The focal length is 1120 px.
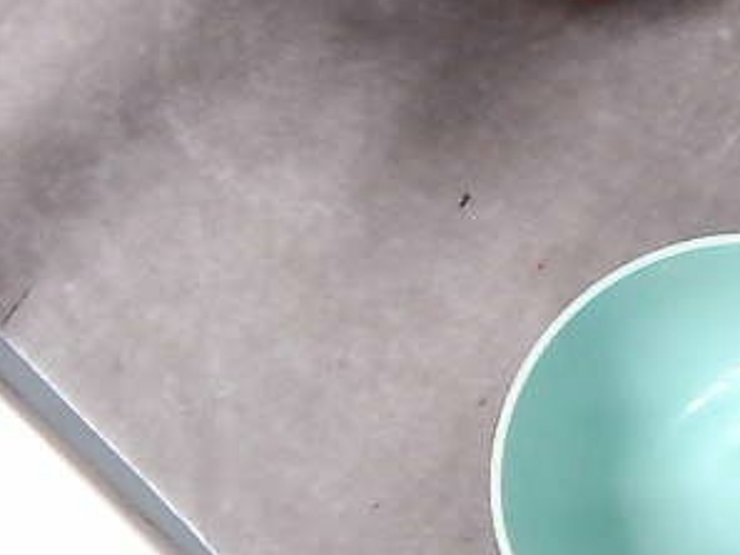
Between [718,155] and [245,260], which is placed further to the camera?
[245,260]

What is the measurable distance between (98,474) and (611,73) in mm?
244

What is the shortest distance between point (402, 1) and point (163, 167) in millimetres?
121

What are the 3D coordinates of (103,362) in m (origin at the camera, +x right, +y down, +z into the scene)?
(-0.104, 0.034, 0.465)

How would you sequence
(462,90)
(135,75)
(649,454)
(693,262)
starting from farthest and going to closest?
(135,75), (462,90), (649,454), (693,262)

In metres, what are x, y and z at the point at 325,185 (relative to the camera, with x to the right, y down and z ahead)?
(-0.016, -0.035, 0.441)

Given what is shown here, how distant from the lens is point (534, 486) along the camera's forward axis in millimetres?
298

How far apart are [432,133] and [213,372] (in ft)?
0.398

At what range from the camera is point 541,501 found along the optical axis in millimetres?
300

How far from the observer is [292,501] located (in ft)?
1.282

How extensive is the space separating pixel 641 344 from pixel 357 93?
0.186 meters

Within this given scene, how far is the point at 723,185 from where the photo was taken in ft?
1.155

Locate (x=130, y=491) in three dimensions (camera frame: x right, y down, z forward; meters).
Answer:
(-0.091, 0.083, 0.444)

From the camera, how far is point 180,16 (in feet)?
1.719

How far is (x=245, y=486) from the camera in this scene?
0.404m

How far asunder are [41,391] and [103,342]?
0.043 metres

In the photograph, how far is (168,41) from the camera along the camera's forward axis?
0.521 metres

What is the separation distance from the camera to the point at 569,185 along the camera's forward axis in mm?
383

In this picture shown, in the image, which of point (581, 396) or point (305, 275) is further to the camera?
point (305, 275)

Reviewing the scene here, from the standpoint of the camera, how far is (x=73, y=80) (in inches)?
21.41

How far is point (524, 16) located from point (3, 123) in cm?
26.2

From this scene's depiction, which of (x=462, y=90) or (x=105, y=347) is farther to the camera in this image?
(x=105, y=347)

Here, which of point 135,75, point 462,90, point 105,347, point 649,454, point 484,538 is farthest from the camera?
point 135,75
